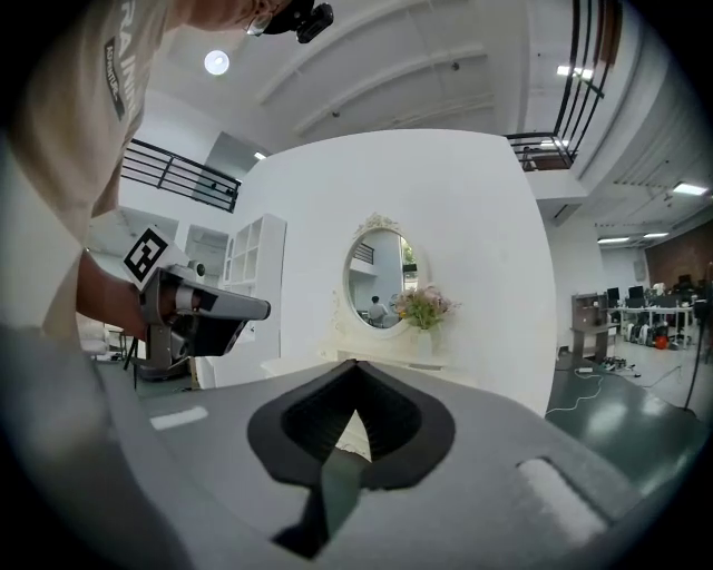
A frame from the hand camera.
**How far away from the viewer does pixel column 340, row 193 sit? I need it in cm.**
119.6 centimeters.

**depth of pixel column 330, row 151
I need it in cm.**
135.8 centimeters.

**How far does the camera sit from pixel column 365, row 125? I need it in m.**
2.940 meters.

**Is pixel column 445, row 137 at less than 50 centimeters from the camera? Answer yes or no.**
No.

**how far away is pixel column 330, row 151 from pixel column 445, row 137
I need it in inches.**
40.6 inches.

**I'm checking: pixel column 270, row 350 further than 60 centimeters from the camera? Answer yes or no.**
Yes.

